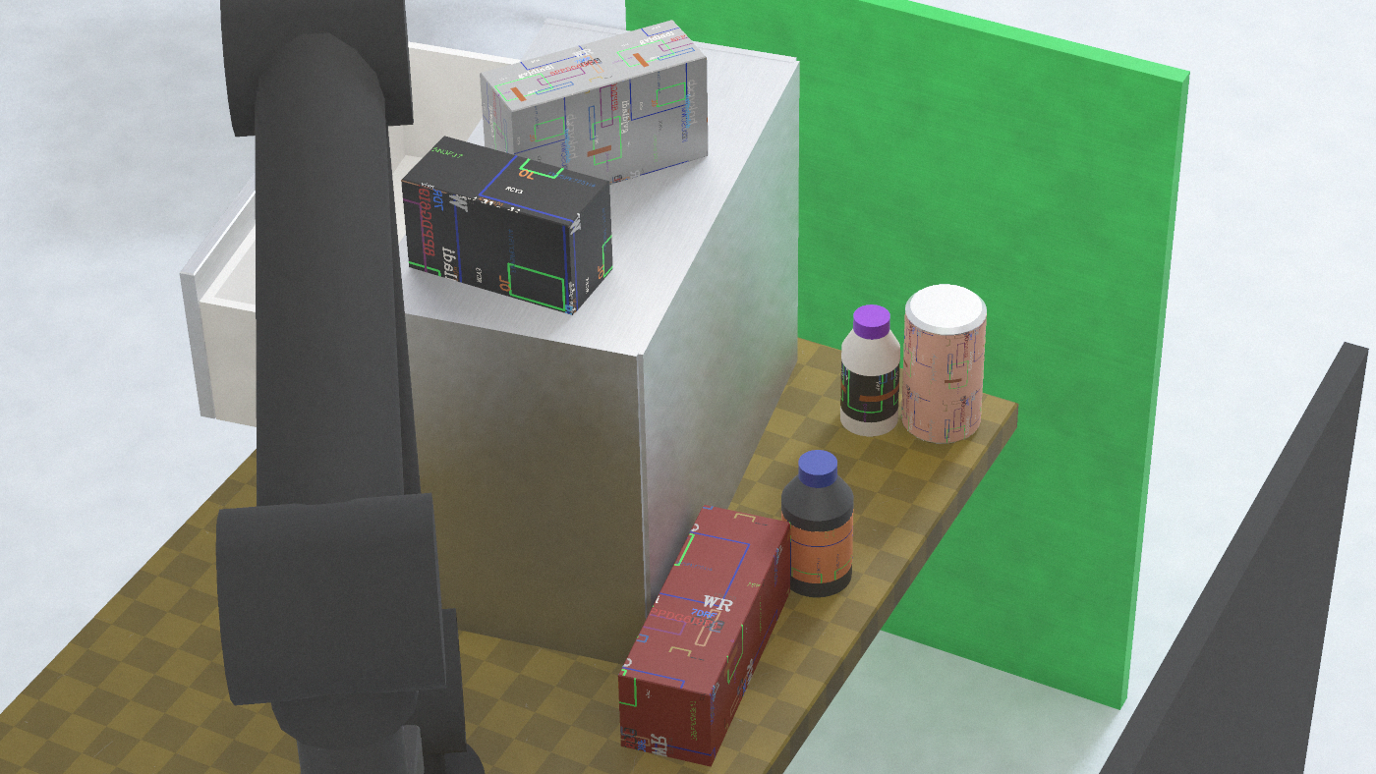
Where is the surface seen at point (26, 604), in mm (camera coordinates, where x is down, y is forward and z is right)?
(239, 3404, -727)

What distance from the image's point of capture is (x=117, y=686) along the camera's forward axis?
2358 millimetres

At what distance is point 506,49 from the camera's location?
4.27 metres

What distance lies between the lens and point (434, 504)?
2.32 metres

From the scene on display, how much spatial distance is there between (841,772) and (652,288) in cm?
107.5

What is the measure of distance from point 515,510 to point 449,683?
21.6 cm

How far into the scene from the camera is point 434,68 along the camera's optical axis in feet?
8.40

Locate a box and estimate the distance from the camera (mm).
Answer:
[508,224], 2186 mm

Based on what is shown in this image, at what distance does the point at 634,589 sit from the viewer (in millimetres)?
2314

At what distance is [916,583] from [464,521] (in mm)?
1047

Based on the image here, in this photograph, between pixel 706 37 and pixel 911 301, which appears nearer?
pixel 911 301

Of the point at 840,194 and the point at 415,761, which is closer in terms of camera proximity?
the point at 415,761

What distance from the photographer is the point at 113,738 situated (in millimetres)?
2315

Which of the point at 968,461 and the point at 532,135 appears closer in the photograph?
the point at 532,135

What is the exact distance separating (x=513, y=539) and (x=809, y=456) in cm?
23.9

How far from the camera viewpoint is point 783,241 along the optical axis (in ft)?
8.29

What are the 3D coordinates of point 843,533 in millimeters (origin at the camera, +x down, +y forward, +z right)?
(113, 2392, 120)

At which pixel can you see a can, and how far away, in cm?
(944,363), 250.8 cm

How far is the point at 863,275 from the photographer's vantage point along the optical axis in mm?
3067
